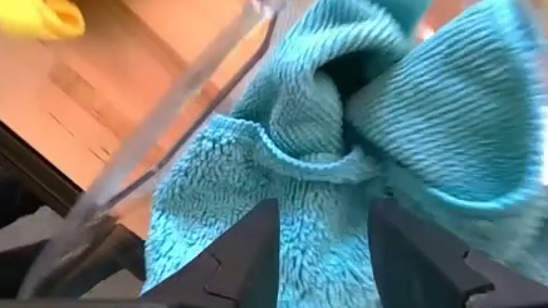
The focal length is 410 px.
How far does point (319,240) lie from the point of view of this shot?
Roughly 5 in
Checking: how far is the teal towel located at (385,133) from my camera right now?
Roughly 4 in
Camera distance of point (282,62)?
Roughly 5 in
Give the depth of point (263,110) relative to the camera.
Roughly 5 in
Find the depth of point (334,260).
Roughly 5 in
